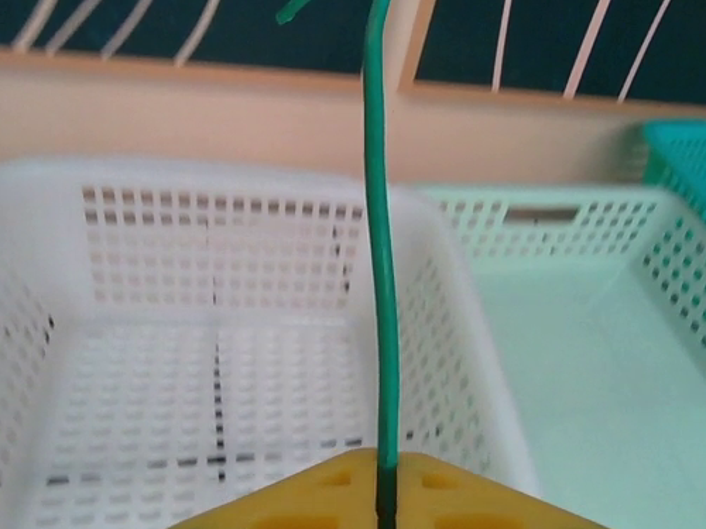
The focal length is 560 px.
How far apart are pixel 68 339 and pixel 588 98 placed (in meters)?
0.45

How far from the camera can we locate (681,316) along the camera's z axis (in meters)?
0.45

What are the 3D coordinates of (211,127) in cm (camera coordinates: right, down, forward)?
(-10.7, -10.4, 43.1)

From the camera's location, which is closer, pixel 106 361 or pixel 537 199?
pixel 106 361

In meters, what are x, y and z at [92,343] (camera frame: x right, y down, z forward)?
(-0.162, 0.049, 0.354)

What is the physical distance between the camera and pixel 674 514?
13.38 inches

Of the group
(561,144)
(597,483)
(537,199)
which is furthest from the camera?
(561,144)

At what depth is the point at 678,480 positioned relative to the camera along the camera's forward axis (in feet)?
1.17

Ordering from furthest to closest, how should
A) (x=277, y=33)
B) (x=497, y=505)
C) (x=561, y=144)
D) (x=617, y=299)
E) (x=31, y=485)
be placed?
(x=561, y=144) → (x=617, y=299) → (x=277, y=33) → (x=31, y=485) → (x=497, y=505)

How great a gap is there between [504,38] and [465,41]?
3.2cm

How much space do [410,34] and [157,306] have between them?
26.2 cm

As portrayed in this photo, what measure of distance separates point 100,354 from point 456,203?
0.26 metres

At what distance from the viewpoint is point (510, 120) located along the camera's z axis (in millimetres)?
479

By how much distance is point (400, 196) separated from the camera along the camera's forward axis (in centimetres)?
34.8

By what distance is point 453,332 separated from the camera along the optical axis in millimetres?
298

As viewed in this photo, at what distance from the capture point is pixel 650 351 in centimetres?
43.2

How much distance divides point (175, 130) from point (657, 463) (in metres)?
0.42

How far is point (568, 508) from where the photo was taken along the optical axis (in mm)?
331

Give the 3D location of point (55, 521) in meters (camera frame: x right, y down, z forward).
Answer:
(-0.148, 0.128, 0.282)

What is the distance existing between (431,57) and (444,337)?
0.23 meters

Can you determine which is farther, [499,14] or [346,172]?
[346,172]

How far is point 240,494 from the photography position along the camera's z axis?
12.03 inches

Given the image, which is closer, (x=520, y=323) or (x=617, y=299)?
(x=520, y=323)
